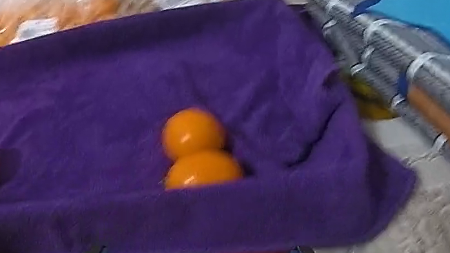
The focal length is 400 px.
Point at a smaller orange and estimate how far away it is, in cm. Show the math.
Pixel: (208, 166)
Edge pixels: (167, 173), (237, 163)
Apparent span = √((237 − 167)² + (173 − 163)²) = 71 px
Real span ≈ 3.4 cm
Distance = focal length × real span / apparent span = 400 × 3.4 / 71 = 19.2 cm
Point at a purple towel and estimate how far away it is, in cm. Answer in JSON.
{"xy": [71, 108], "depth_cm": 29.6}
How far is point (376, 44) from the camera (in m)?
0.23
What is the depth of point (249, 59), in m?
0.30
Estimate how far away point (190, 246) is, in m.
0.18
